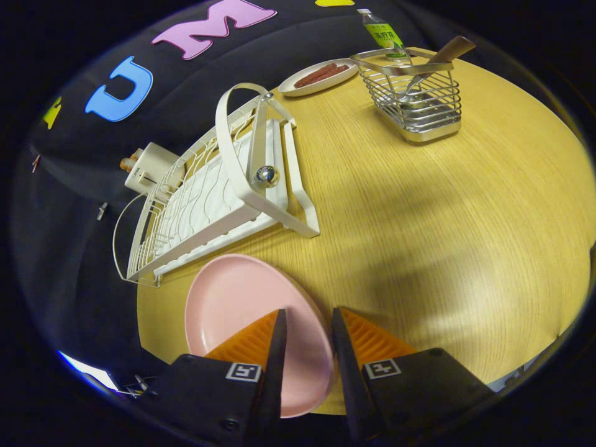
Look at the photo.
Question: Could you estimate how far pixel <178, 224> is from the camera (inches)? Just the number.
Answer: 14.4

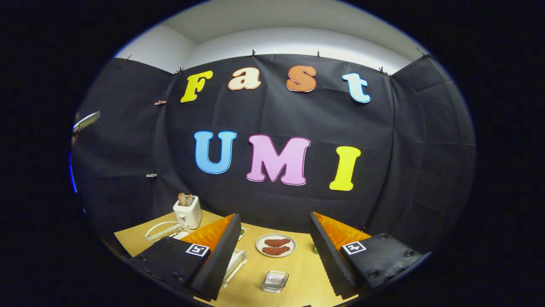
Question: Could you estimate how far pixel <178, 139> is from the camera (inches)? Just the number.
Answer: 34.3

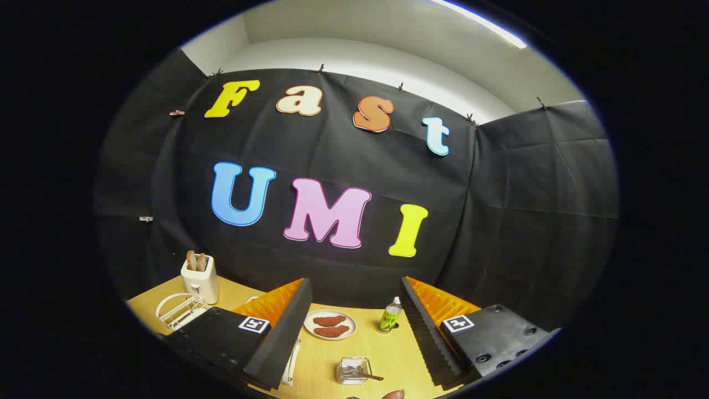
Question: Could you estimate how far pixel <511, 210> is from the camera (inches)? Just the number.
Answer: 27.9

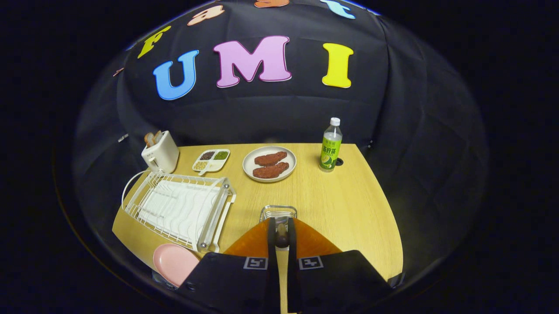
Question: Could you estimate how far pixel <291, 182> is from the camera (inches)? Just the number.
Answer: 18.2

